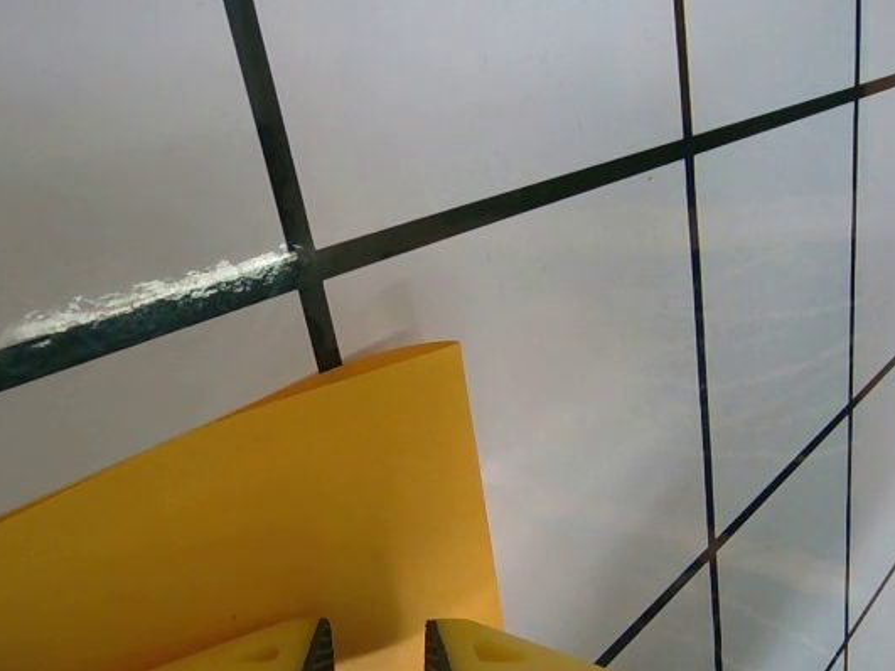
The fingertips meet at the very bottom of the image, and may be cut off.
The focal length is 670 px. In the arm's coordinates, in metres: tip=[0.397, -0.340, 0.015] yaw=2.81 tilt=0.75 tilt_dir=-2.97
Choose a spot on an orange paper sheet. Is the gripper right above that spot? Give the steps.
Orange paper sheet: pixel (327, 501)
Spot straight below the gripper: (361, 638)
Gap right in the picture: about -0.006 m
Gap up in the picture: about 0.021 m
Picture right, in the arm's axes = (cos(yaw), sin(yaw)) = (cos(2.81), sin(2.81)) = (-0.946, 0.326)
Picture up, in the arm's axes = (-sin(yaw), cos(yaw)) = (-0.326, -0.946)
Move = gap right * picture right + gap up * picture up = -0.006 * (-0.946, 0.326) + 0.021 * (-0.326, -0.946) = (-0.001, -0.022) m
New position = tip + move = (0.397, -0.340) + (-0.001, -0.022) = (0.396, -0.362) m
Length of the move = sqrt((-0.001)^2 + (-0.022)^2) = 0.022 m
Lined up (within 0.02 m)? 0.022 >= 0.02, so no
